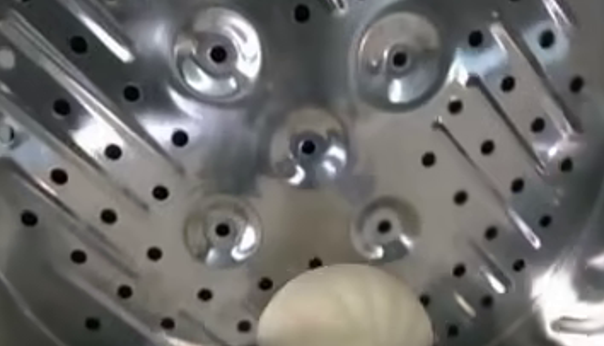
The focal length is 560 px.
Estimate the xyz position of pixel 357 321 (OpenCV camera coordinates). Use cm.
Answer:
(2.2, 5.9, 21.8)

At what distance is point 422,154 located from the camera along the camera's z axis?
0.803 ft

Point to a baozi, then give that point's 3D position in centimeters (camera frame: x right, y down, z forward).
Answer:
[343, 338], at (1.7, 6.6, 21.6)

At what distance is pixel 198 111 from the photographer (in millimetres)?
229

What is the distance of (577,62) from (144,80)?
0.181 m

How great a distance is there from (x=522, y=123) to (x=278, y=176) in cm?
11.0

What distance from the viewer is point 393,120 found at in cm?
23.9

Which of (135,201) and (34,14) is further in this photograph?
(135,201)

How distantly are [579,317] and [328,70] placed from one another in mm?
159

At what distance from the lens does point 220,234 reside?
0.246 meters

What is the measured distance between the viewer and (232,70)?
0.741 feet

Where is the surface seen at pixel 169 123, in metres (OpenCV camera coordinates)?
(-0.053, -0.019, 0.229)

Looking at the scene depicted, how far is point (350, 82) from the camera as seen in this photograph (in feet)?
0.763

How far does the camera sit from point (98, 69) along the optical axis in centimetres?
22.0

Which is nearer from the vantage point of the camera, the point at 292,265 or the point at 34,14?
the point at 34,14

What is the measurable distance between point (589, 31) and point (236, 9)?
0.147 metres

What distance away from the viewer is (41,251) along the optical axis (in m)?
0.237
